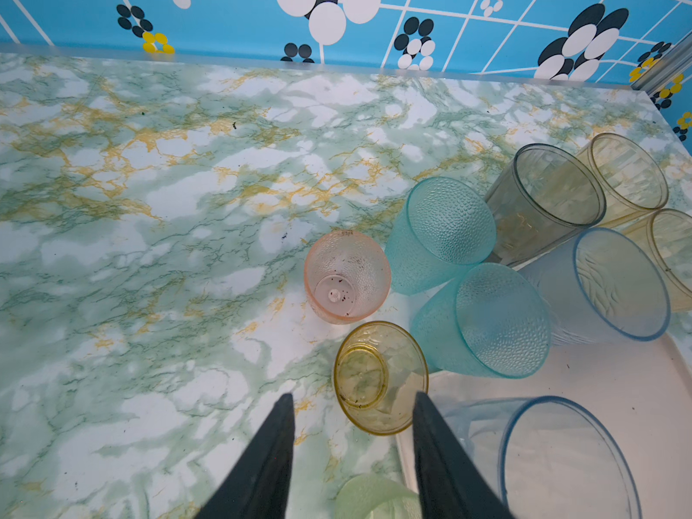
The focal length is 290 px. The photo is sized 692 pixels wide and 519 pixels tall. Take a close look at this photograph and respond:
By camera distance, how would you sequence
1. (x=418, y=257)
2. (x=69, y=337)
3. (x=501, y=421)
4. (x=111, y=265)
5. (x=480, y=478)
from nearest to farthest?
1. (x=480, y=478)
2. (x=501, y=421)
3. (x=418, y=257)
4. (x=69, y=337)
5. (x=111, y=265)

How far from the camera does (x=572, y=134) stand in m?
0.488

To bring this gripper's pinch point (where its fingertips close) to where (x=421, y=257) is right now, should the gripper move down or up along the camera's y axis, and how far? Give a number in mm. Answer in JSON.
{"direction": "up", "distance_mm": 47}

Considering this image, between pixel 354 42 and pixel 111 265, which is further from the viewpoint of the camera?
pixel 354 42

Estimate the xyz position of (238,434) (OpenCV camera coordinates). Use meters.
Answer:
(-0.091, 0.139, 0.261)

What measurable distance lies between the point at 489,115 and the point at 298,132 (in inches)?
12.51

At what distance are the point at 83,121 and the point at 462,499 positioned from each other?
45.9 cm

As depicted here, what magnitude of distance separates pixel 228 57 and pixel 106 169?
233mm

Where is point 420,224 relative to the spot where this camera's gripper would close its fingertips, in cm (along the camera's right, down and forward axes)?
(5.8, -7.2, 13.3)

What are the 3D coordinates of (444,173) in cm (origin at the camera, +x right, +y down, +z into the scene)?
(14.1, -11.5, 40.4)

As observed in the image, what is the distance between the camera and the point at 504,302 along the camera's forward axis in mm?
223

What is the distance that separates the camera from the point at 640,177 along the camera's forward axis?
283mm

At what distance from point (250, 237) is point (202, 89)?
211 mm

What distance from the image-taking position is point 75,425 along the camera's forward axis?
243 millimetres

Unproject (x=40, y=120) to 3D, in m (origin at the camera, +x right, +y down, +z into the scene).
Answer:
(-0.335, -0.142, 0.318)

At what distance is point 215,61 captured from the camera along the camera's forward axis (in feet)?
1.311

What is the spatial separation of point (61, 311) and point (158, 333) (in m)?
0.082

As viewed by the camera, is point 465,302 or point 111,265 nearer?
point 465,302

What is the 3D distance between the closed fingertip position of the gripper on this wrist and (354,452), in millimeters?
210

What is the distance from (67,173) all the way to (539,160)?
472 mm

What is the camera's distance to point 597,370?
0.341 metres

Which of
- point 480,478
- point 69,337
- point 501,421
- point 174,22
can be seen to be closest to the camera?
point 480,478

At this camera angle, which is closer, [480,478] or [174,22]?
[480,478]

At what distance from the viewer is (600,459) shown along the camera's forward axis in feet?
0.567

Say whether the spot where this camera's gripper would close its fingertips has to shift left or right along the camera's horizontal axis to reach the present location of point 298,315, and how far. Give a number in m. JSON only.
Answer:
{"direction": "left", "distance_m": 0.049}

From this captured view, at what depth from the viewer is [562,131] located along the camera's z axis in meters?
0.485

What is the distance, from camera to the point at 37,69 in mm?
337
